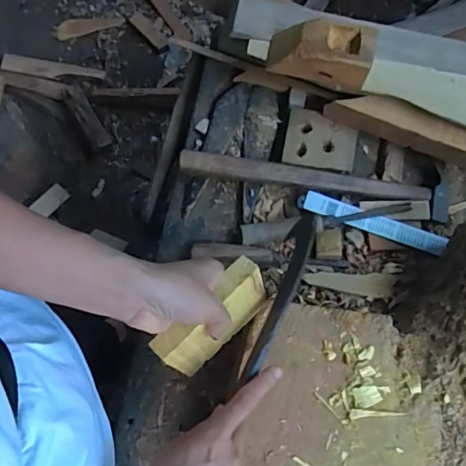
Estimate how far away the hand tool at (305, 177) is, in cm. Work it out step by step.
Opposite edges: (178, 160), (432, 195)
Actual size parallel to the image plane ≈ 36.1 cm
Size in pixels = √((432 - 178)² + (195 - 160)²) = 256 px
Focal length ≈ 480 px
Distance = focal length × actual size / size in pixels = 480 × 36.1 / 256 = 67.7 cm
